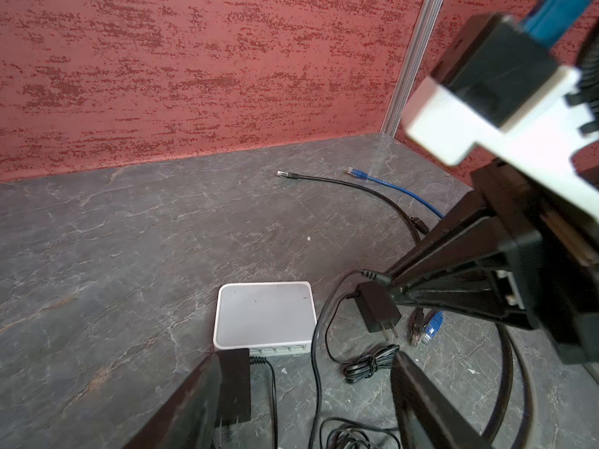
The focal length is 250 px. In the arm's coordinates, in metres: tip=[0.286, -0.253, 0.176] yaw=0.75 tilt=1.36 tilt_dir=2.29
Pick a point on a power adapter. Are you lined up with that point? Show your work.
Power adapter: pixel (236, 382)
Spot straight below the gripper: below the picture
Error right in the picture ≈ -0.035 m
Error up in the picture ≈ 0.045 m
Picture right, in the arm's axes = (cos(yaw), sin(yaw)) = (cos(0.75), sin(0.75)) = (0.732, 0.682)
Picture up, in the arm's axes = (-sin(yaw), cos(yaw)) = (-0.682, 0.732)
Move = error right × picture right + error up × picture up = -0.035 × (0.732, 0.682) + 0.045 × (-0.682, 0.732) = (-0.056, 0.009) m
Goal = tip + move = (0.286, -0.253) + (-0.056, 0.009) = (0.230, -0.244) m
Distance to move = √((-0.056)² + 0.009²) = 0.057 m
Lined up (within 0.02 m)? 0.057 ≥ 0.02, so no
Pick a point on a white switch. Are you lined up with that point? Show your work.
White switch: pixel (266, 312)
Spot straight below the gripper: below the picture
Error right in the picture ≈ -0.017 m
Error up in the picture ≈ 0.110 m
Picture right, in the arm's axes = (cos(yaw), sin(yaw)) = (cos(0.75), sin(0.75)) = (0.732, 0.682)
Picture up, in the arm's axes = (-sin(yaw), cos(yaw)) = (-0.682, 0.732)
Move = error right × picture right + error up × picture up = -0.017 × (0.732, 0.682) + 0.110 × (-0.682, 0.732) = (-0.087, 0.069) m
Goal = tip + move = (0.286, -0.253) + (-0.087, 0.069) = (0.199, -0.184) m
Distance to move = √((-0.087)² + 0.069²) = 0.111 m
Lined up (within 0.02 m)? 0.111 ≥ 0.02, so no
